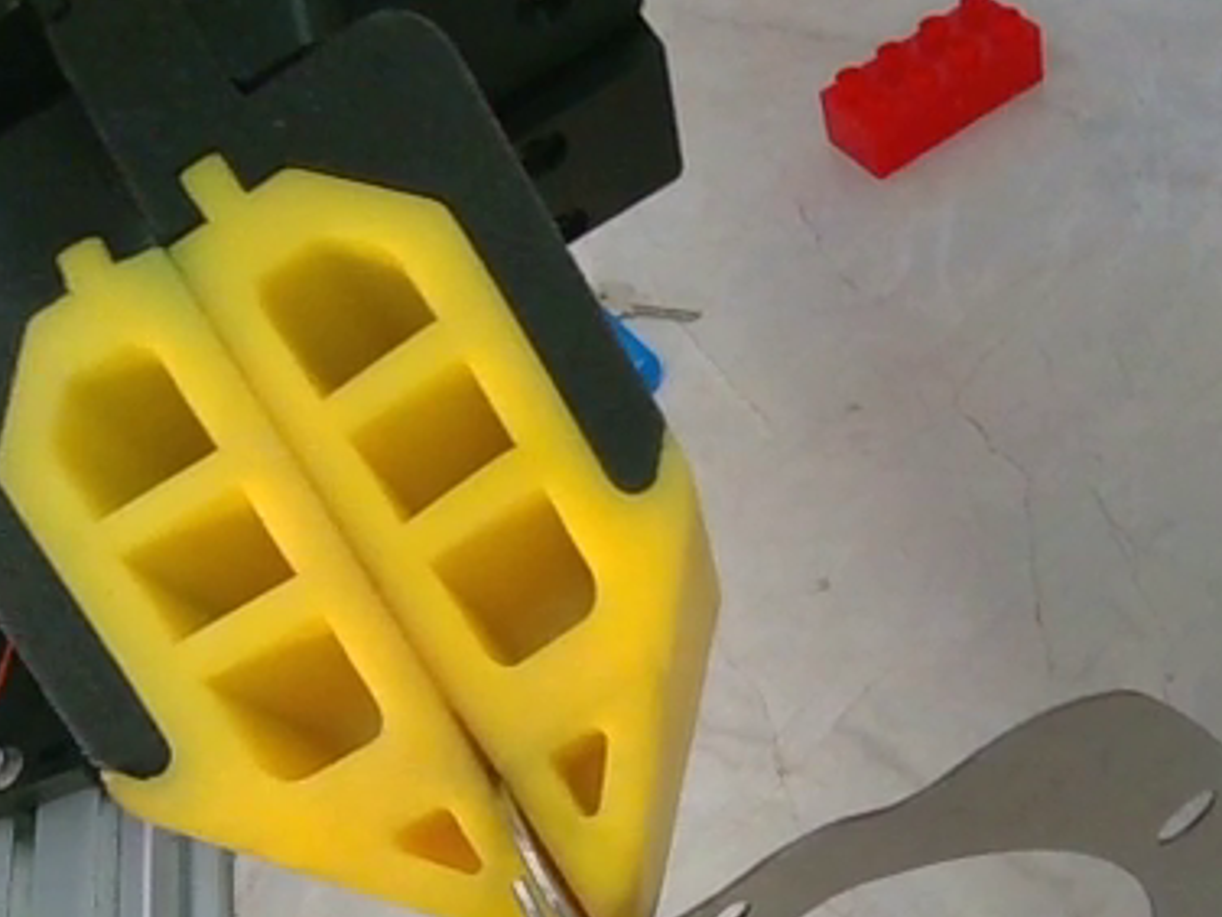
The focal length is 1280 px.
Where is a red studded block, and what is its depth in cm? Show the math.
Location: (970, 56)
Edges: (836, 141), (1029, 21)
Size in pixels = √((1029 − 836)² + (141 − 21)²) = 227 px
Physical size ≈ 6.8 cm
Distance from the camera = focal length × physical size / size in pixels = 1280 × 6.8 / 227 = 38.3 cm
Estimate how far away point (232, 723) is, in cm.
9.6
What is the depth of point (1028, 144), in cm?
39.7
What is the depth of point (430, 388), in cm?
9.4
